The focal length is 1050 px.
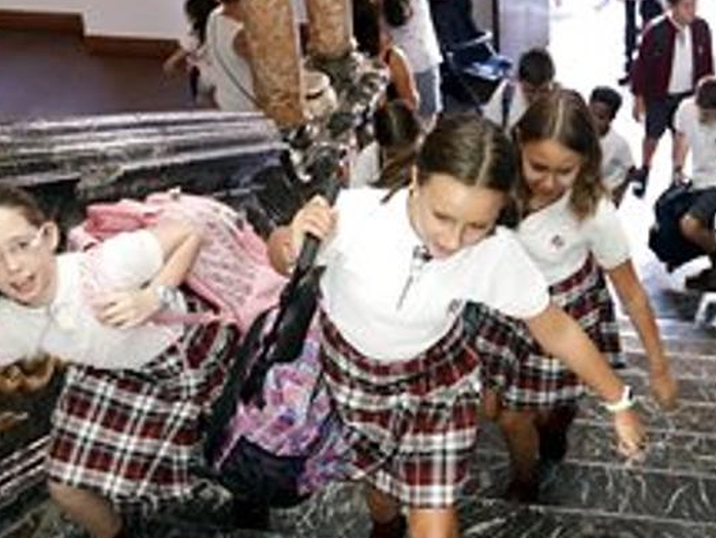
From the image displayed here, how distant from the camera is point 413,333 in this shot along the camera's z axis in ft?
8.07

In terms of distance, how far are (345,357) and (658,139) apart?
507 cm

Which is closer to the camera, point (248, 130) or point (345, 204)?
point (345, 204)

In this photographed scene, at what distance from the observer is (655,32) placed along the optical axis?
21.5 ft

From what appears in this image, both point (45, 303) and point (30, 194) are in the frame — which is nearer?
point (45, 303)

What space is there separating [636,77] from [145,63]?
4984 millimetres

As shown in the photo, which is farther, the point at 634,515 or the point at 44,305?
the point at 634,515

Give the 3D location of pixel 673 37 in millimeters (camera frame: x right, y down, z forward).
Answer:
(2024, -1493, 6511)

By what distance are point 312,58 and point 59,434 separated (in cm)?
328

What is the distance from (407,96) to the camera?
20.5 ft

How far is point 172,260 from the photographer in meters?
2.62

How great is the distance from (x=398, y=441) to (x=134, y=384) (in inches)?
27.4

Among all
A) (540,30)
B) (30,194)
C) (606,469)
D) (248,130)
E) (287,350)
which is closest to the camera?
(287,350)

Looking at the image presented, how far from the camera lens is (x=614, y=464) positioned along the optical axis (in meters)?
3.61

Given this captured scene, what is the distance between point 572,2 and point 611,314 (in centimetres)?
791

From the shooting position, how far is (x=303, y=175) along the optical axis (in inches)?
203

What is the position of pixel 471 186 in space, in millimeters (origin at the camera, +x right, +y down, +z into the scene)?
(231, -168, 2130)

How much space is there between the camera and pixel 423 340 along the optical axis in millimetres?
2482

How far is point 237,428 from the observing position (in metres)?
2.73

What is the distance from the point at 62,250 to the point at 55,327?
672mm

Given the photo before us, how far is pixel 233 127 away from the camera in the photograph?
4.27 m

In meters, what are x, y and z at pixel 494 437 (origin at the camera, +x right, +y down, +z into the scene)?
(0.52, 0.64, 3.97)

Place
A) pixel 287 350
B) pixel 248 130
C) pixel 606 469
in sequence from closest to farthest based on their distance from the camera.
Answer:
pixel 287 350 < pixel 606 469 < pixel 248 130
